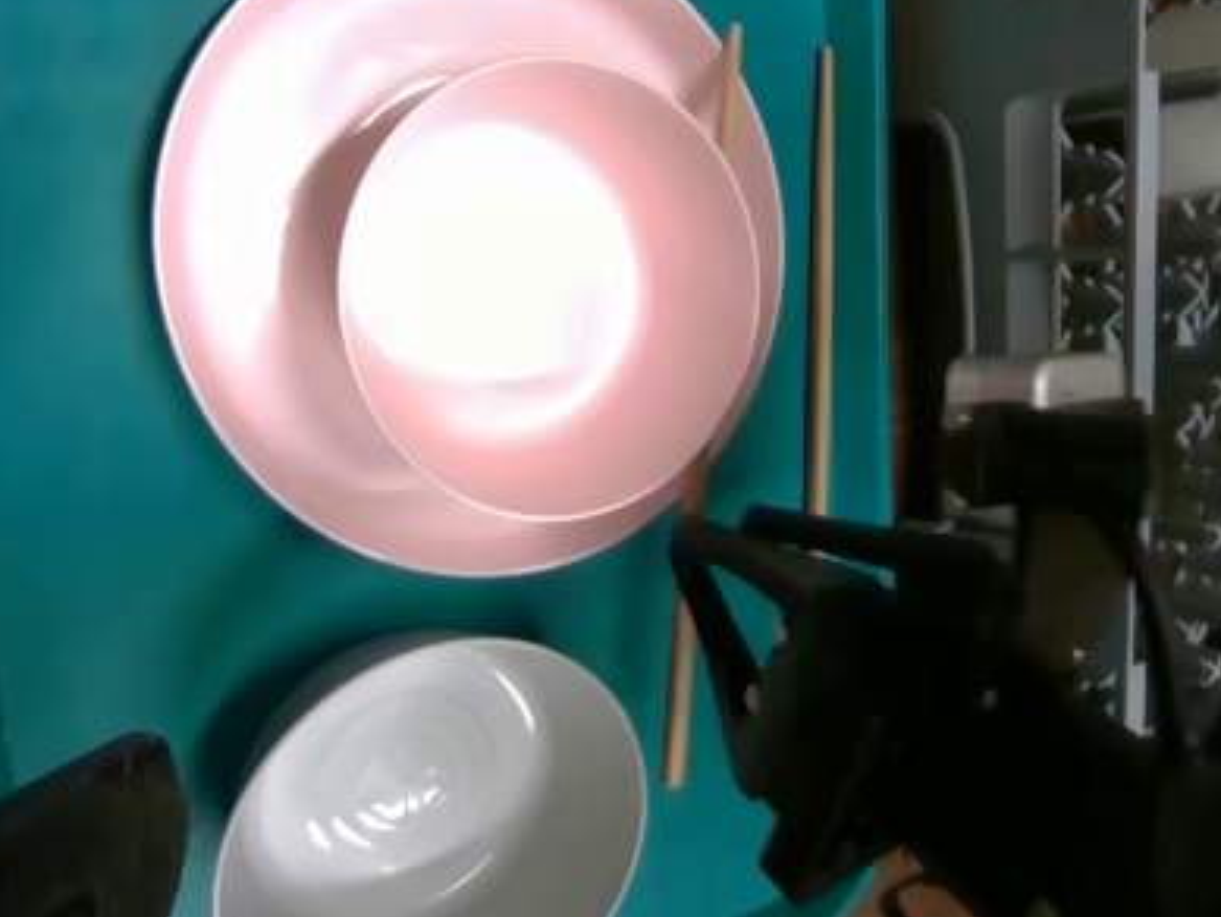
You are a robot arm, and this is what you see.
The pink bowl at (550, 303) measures 0.12m across.
